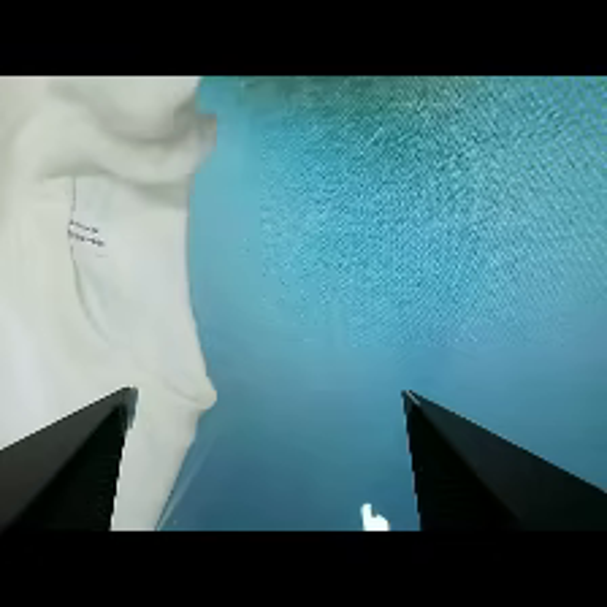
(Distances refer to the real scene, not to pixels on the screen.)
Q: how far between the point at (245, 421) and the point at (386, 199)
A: 12.2 centimetres
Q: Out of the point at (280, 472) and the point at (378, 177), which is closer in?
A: the point at (378, 177)
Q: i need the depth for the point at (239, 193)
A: 27.4 centimetres
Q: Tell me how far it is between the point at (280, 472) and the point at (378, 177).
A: 14.5 centimetres
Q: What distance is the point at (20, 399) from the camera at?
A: 32.2 centimetres
